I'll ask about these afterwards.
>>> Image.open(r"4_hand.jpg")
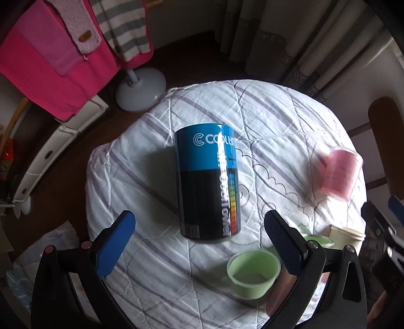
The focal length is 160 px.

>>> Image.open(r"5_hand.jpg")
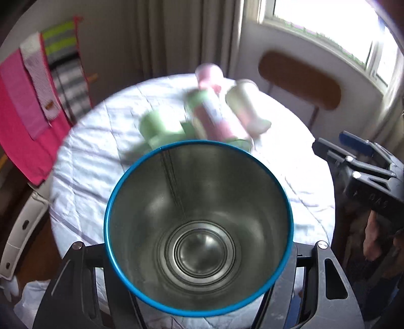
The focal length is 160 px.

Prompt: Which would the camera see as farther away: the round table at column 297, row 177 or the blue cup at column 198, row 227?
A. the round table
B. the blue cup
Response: A. the round table

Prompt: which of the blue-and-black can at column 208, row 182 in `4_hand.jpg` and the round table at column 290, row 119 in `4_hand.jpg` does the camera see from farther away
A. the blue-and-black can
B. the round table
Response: B. the round table

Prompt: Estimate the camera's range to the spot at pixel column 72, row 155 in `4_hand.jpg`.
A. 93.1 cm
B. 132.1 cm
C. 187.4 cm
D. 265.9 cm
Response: A. 93.1 cm

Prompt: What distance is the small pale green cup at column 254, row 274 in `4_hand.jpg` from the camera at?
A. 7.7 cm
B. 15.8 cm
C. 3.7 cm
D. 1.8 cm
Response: B. 15.8 cm

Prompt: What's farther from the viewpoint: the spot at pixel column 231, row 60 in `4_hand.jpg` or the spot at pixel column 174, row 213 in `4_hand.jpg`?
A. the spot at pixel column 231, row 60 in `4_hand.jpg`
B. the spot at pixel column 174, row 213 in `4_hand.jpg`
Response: A. the spot at pixel column 231, row 60 in `4_hand.jpg`

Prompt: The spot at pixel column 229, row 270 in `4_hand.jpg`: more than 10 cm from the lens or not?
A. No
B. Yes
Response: B. Yes

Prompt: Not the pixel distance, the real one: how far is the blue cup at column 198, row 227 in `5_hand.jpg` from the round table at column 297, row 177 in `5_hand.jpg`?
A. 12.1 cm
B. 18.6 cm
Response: B. 18.6 cm

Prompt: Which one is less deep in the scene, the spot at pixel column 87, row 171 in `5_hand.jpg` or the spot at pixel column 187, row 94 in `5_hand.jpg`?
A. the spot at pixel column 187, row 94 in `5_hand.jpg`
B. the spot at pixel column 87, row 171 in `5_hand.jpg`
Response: B. the spot at pixel column 87, row 171 in `5_hand.jpg`

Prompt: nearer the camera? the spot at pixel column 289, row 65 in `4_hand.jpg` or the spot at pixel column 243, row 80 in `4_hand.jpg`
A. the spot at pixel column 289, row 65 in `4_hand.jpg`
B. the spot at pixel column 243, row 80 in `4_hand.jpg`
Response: B. the spot at pixel column 243, row 80 in `4_hand.jpg`

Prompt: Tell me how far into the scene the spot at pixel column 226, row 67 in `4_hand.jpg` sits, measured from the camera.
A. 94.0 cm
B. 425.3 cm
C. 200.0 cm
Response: A. 94.0 cm

